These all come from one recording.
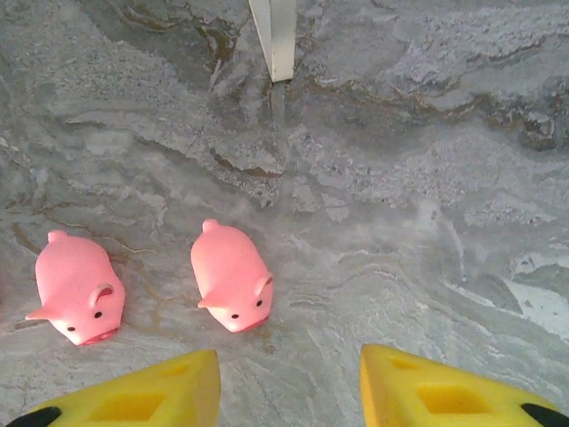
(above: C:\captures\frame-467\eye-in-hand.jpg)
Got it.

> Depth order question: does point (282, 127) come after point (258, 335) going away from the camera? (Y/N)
Y
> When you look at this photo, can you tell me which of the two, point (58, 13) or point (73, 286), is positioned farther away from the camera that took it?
point (58, 13)
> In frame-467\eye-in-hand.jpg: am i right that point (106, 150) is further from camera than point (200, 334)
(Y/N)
Y
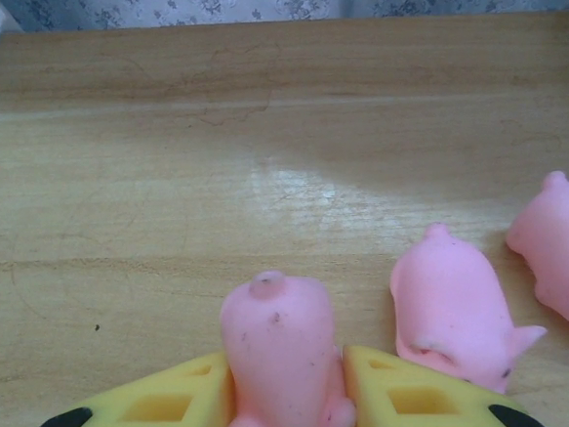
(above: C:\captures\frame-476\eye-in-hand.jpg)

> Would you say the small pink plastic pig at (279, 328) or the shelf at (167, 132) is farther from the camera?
shelf
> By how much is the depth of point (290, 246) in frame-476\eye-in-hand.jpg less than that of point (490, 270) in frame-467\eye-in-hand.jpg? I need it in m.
0.052
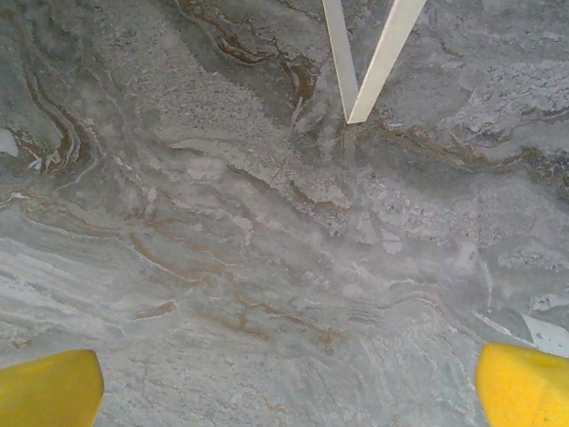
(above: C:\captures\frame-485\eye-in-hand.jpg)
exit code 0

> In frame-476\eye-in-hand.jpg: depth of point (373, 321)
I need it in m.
0.121
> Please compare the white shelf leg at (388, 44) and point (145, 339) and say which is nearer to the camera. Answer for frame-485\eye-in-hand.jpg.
white shelf leg at (388, 44)
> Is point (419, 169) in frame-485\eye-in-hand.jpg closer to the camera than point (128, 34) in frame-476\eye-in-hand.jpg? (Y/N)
N
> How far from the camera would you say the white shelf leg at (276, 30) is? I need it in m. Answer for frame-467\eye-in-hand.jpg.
0.177
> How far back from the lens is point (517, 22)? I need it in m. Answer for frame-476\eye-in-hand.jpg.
0.180
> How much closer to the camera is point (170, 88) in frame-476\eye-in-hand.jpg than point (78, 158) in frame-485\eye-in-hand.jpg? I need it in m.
0.072
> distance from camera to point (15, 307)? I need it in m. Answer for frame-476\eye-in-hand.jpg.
0.129
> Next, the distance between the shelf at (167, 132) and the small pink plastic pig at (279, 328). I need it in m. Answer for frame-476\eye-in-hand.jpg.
0.113
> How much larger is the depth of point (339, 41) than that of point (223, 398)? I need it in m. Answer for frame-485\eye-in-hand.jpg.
0.035
